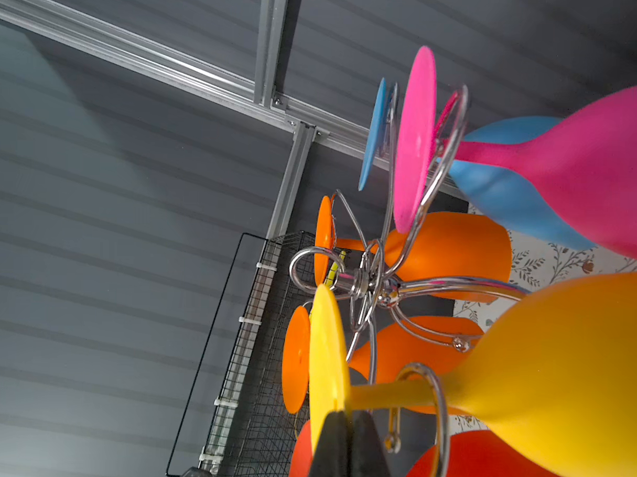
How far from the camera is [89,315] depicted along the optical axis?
59.1 cm

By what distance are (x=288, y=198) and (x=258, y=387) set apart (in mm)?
314

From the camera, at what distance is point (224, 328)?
2.058 ft

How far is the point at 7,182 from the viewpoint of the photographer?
1.953 feet

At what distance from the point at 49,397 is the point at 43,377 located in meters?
0.028

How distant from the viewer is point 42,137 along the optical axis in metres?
0.615

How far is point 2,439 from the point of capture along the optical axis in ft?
1.796

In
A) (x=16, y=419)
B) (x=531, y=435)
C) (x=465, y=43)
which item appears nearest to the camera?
(x=531, y=435)

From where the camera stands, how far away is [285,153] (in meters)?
0.697

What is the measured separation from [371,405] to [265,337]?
0.558 m

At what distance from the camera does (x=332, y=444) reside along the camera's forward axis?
80 mm

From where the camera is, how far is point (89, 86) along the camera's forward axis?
64.1cm

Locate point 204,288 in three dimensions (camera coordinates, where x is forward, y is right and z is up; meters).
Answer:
(0.631, -0.192, -0.080)

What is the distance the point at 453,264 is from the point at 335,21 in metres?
0.363

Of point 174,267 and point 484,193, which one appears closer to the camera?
point 484,193

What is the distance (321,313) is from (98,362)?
0.586 metres

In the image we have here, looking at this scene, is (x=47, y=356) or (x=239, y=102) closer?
(x=47, y=356)

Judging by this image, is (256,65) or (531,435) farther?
(256,65)

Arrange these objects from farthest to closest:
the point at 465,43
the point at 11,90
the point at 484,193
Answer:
1. the point at 11,90
2. the point at 465,43
3. the point at 484,193

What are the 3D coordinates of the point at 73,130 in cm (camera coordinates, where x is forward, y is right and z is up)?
(62.5, -40.4, 17.1)

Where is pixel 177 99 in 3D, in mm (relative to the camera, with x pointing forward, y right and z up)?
(668, -254, 241)

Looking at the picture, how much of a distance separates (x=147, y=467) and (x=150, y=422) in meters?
0.060

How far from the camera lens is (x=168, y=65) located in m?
0.652
